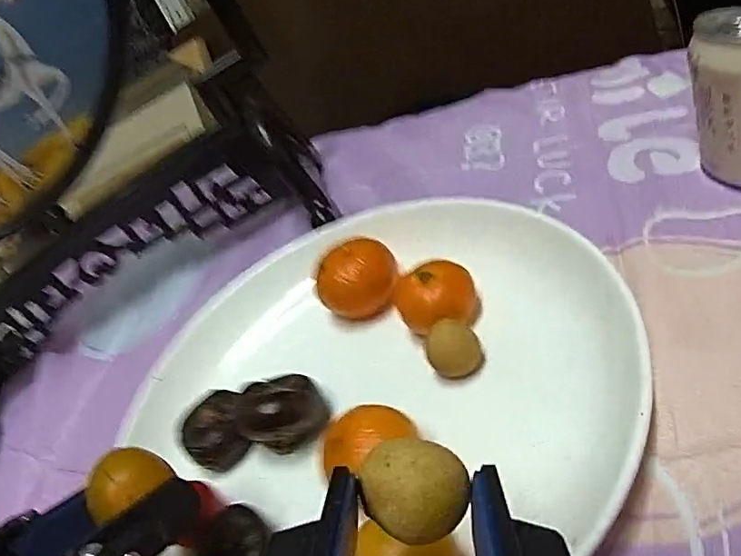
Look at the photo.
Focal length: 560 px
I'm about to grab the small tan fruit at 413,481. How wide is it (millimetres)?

24 mm

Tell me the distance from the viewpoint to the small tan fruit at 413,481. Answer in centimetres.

The depth is 11.6 cm.

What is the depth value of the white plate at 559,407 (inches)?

Looks like 8.6 in.

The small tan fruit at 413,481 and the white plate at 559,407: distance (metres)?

It's about 0.116 m.

